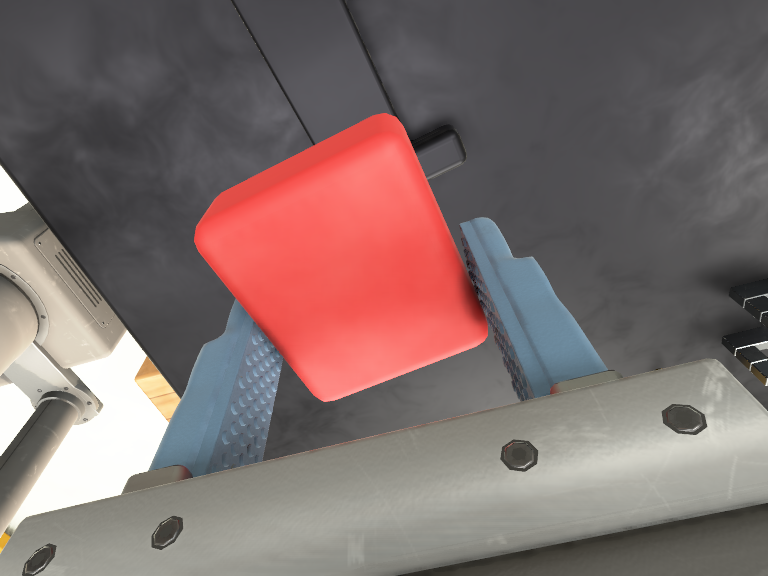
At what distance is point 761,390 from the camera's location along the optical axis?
75.5cm

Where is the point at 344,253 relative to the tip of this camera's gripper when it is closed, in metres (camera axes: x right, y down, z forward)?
(-0.005, -0.004, -0.038)

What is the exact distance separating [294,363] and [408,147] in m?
0.070

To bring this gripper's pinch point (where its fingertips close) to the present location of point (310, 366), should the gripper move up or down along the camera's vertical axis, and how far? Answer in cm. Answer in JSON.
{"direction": "down", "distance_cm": 2.8}

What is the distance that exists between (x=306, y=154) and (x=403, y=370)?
0.223ft

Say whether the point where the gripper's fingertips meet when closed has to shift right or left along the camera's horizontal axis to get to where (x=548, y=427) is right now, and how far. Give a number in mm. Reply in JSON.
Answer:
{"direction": "right", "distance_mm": 27}

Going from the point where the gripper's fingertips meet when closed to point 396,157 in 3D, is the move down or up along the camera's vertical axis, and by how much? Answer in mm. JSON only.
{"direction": "up", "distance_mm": 25}

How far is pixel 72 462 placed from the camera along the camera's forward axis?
203.1 cm

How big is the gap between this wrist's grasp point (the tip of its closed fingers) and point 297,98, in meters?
0.351

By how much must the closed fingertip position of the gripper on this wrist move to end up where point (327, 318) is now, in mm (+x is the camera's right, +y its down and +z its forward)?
(-11, 13, -27)

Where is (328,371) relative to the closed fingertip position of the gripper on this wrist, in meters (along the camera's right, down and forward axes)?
(-0.012, 0.029, -0.017)

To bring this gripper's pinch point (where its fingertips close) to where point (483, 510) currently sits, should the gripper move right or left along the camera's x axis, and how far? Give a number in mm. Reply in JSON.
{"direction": "right", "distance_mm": 17}

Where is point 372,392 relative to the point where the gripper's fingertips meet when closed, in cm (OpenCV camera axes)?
(-1.3, 16.5, 55.5)

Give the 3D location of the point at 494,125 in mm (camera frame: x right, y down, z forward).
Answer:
(120, -176, 500)

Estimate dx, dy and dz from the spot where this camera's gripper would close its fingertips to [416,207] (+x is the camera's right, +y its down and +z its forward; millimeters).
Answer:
(13, -15, -43)

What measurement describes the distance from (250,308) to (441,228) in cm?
5.5

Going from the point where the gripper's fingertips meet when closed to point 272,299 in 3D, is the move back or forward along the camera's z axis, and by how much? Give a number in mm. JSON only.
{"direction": "back", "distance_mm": 32}

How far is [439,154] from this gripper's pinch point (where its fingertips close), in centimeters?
35.1

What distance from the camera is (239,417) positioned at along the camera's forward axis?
10.9 centimetres

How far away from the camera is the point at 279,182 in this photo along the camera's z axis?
0.365 ft
